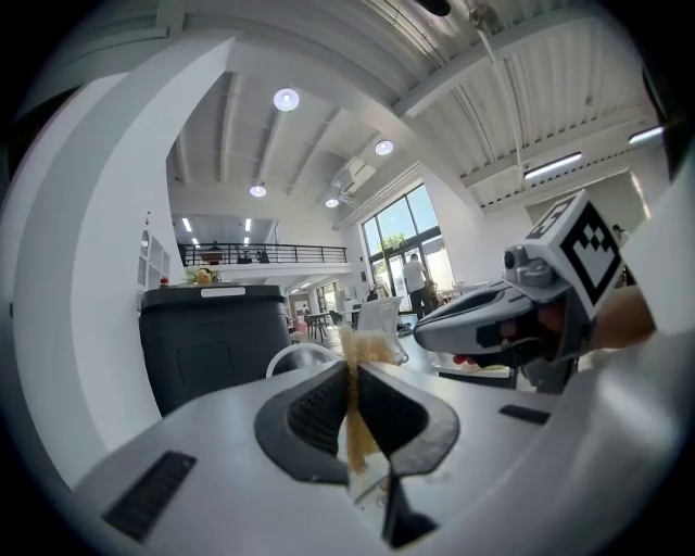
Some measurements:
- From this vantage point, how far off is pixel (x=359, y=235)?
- Somewhere near 703.3 cm.
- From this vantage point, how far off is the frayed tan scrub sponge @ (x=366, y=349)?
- Somewhere near 11.8 cm.
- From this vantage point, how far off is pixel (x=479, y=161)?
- Somewhere near 182.9 cm.
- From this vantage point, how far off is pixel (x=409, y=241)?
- Somewhere near 554.8 cm.
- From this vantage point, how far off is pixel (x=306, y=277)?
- Somewhere near 692.7 cm.
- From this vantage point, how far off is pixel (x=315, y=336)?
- Somewhere near 511.9 cm.
